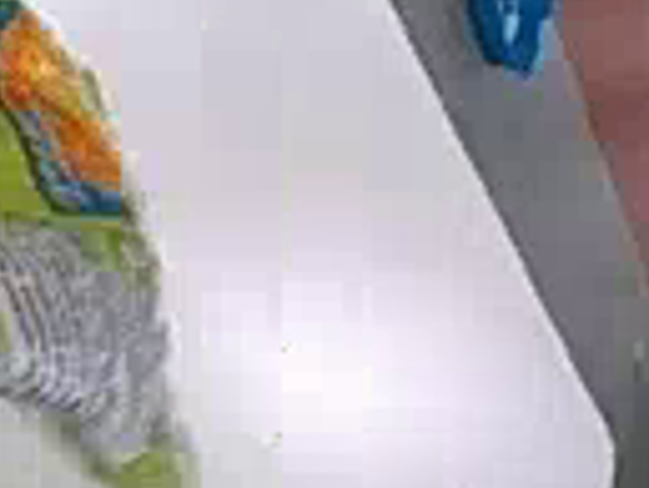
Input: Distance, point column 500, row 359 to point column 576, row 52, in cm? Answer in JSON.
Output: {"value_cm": 247.5}
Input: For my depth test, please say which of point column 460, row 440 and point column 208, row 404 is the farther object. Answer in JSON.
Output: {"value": "point column 460, row 440"}
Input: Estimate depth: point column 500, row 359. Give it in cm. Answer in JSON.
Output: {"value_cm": 80.9}
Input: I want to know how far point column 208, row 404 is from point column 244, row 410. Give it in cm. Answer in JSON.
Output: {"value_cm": 2.9}
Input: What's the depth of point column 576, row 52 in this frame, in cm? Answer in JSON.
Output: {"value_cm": 312.8}
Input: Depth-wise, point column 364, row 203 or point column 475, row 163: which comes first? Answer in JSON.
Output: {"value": "point column 364, row 203"}
